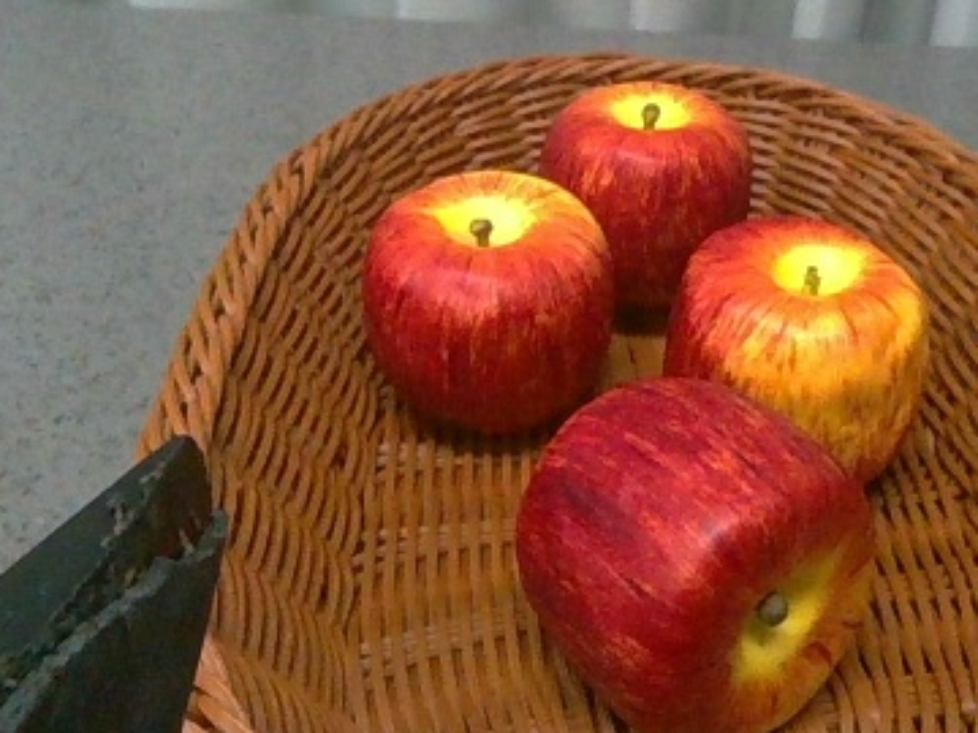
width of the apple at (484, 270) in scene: 67 mm
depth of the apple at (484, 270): 279 mm
